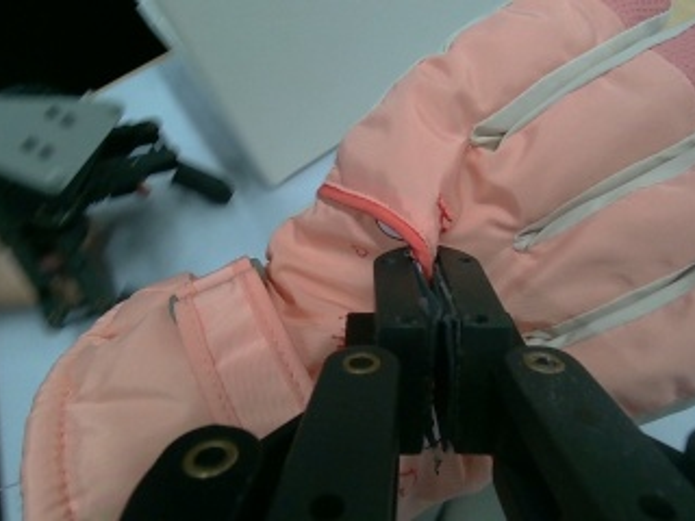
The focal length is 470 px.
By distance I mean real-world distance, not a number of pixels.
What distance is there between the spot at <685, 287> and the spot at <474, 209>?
Approximately 4.7 centimetres

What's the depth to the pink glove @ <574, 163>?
Approximately 10.4 centimetres

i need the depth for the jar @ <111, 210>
Not in frame

